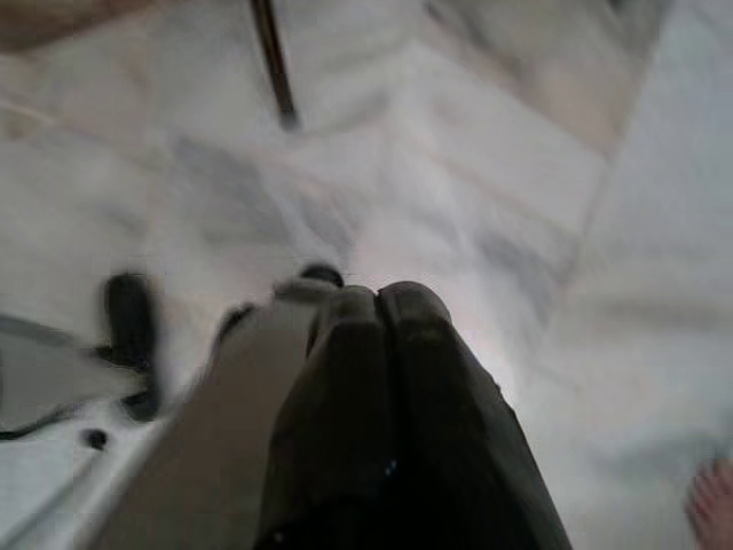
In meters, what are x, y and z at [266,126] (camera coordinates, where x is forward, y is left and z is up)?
(0.587, 0.124, 0.181)

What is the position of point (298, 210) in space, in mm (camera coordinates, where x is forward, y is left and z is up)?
(600, 85, 76)

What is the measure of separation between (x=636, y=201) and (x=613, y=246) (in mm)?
68

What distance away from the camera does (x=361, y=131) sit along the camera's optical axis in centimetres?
59.2

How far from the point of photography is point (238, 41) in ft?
1.882

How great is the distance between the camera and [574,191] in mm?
608

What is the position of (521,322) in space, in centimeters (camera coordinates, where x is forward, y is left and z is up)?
(61.9, -21.3, -7.3)

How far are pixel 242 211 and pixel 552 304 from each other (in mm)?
431

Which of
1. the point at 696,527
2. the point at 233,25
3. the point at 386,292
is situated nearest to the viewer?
the point at 386,292

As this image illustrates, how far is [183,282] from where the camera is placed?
0.605 m

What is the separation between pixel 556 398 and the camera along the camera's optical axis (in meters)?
0.627

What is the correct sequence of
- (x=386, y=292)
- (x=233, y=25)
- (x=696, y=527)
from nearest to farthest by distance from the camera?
1. (x=386, y=292)
2. (x=233, y=25)
3. (x=696, y=527)

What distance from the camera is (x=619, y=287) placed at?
61.9 cm

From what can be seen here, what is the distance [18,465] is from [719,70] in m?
1.063

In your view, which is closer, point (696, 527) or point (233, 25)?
point (233, 25)

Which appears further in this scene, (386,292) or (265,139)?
(265,139)

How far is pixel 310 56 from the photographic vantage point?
58.0 cm

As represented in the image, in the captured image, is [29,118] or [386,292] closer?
[386,292]

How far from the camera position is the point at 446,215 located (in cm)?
60.5

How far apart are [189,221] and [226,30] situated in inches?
9.58

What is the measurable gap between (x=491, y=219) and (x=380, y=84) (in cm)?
22.6

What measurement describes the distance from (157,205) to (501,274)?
459 millimetres

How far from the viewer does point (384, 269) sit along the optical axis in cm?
60.9
